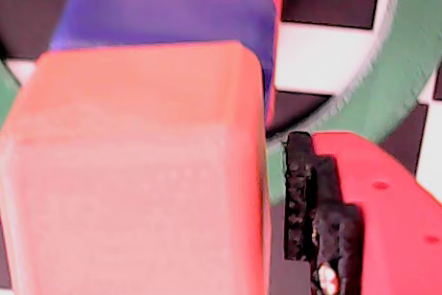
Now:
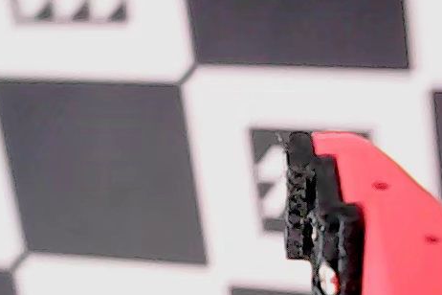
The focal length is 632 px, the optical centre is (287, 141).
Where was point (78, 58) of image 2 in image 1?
out of view
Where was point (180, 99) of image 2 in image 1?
out of view
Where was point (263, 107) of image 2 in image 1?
out of view
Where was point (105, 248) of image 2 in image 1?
out of view
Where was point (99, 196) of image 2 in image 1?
out of view
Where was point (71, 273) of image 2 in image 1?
out of view
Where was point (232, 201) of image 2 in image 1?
out of view
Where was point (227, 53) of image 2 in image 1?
out of view
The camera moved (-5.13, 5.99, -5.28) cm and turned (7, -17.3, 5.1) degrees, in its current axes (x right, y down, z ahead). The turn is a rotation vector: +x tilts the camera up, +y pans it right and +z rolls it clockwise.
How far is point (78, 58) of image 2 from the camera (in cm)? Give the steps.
Same point in image 1: out of view, so can't triangulate
Depth by eye ≈ 33.2 cm
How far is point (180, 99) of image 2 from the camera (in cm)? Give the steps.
Same point in image 1: out of view, so can't triangulate
Depth by eye ≈ 32.2 cm
